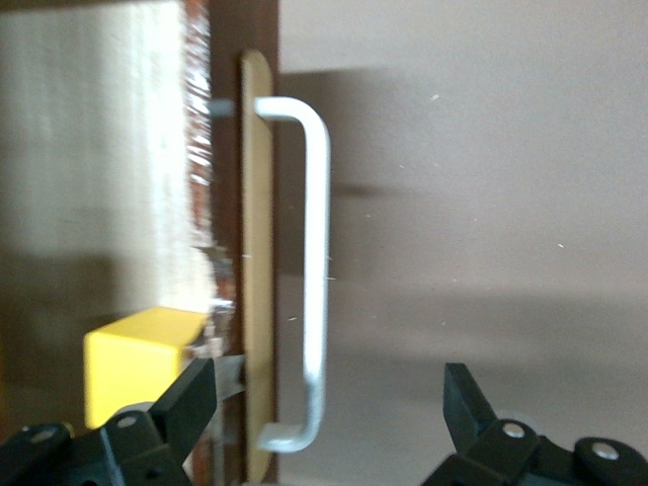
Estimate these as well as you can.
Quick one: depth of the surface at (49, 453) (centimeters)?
9.7
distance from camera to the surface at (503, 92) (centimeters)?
28.1
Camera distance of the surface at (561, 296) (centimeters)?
29.1
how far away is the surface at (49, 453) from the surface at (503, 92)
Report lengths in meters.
0.315
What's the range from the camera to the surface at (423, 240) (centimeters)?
31.0
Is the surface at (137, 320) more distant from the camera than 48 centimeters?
nope
